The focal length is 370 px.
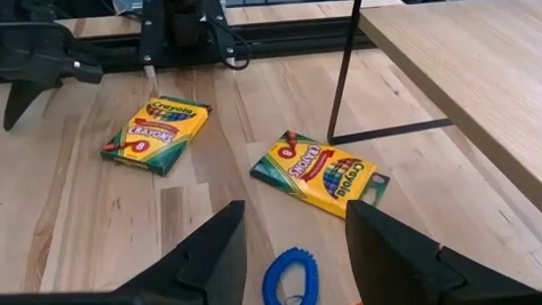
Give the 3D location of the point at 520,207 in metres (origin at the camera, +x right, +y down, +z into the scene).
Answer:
(0.230, 0.051, 0.342)

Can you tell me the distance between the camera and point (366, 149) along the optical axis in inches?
15.51

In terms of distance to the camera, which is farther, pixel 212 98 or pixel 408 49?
pixel 212 98

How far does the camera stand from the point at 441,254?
2.81 inches

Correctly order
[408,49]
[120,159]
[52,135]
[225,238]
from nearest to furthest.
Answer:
[225,238] → [408,49] → [120,159] → [52,135]

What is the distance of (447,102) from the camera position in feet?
0.719

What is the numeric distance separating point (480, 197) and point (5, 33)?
1.485 feet

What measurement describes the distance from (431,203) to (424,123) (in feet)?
0.396

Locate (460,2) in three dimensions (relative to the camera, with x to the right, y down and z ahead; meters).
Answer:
(0.168, -0.133, 0.328)

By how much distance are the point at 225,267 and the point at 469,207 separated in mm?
330

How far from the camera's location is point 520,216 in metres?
0.334

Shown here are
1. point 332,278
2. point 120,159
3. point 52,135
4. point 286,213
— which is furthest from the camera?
point 52,135

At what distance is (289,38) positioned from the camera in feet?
1.799

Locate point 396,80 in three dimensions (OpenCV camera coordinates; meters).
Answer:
(0.166, -0.096, 0.494)

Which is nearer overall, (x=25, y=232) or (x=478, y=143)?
(x=478, y=143)

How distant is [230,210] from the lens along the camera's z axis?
0.318 feet

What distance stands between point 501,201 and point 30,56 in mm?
452

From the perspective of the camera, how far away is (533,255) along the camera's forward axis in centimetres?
30.5

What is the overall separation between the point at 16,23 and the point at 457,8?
1.237 ft

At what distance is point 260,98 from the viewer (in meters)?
0.455

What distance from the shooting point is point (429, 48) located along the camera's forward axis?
26.1 centimetres

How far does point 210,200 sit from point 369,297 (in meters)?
0.260

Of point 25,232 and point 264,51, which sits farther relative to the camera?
point 264,51
